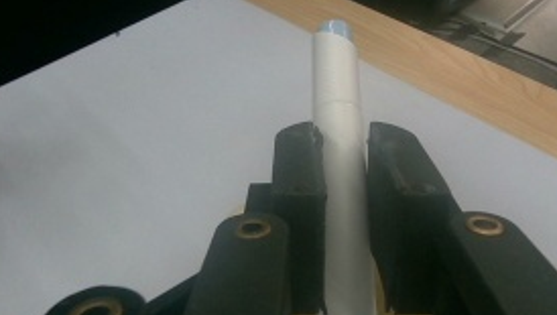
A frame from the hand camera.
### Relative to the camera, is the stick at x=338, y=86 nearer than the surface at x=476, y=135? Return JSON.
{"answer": true}

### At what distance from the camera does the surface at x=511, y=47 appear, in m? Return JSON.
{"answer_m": 1.498}

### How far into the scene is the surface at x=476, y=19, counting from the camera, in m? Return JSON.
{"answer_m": 1.634}

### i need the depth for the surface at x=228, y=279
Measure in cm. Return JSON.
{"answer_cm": 6.2}

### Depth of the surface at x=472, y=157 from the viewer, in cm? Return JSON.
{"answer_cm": 29.9}

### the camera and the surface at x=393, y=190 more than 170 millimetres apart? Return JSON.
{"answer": false}

